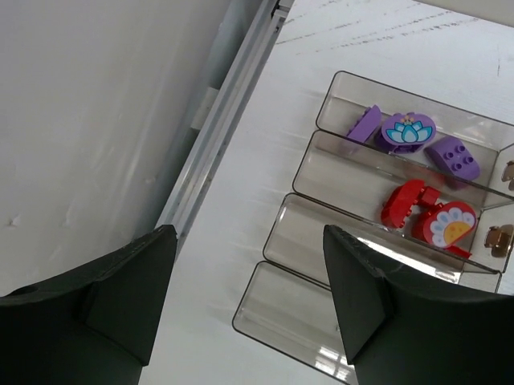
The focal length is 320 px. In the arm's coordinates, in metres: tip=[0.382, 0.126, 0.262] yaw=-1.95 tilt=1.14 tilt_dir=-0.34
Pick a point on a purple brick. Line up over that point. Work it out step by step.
Purple brick: pixel (366, 124)
Going straight down, the gripper lands at: (271, 258)
Error right in the picture ≈ 0.119 m
Error up in the picture ≈ 0.156 m
Picture right, in the arm's axes = (cos(yaw), sin(yaw)) = (cos(-1.95), sin(-1.95)) = (-0.370, -0.929)
Picture up, in the arm's axes = (-sin(yaw), cos(yaw)) = (0.929, -0.370)
Move = error right × picture right + error up × picture up = 0.119 × (-0.370, -0.929) + 0.156 × (0.929, -0.370) = (0.101, -0.168) m
Goal = tip + move = (0.382, 0.126) + (0.101, -0.168) = (0.483, -0.042) m
Length of the move = √(0.101² + (-0.168)²) = 0.196 m
Lined up already (within 0.02 m)? 0.196 ≥ 0.02, so no
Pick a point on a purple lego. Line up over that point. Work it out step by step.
Purple lego: pixel (404, 134)
Going straight down, the gripper lands at: (271, 258)
Error right in the picture ≈ 0.161 m
Error up in the picture ≈ 0.142 m
Picture right, in the arm's axes = (cos(yaw), sin(yaw)) = (cos(-1.95), sin(-1.95)) = (-0.370, -0.929)
Picture up, in the arm's axes = (-sin(yaw), cos(yaw)) = (0.929, -0.370)
Move = error right × picture right + error up × picture up = 0.161 × (-0.370, -0.929) + 0.142 × (0.929, -0.370) = (0.072, -0.202) m
Goal = tip + move = (0.382, 0.126) + (0.072, -0.202) = (0.454, -0.076) m
Length of the move = √(0.072² + (-0.202)²) = 0.214 m
Lined up already (within 0.02 m)? 0.214 ≥ 0.02, so no
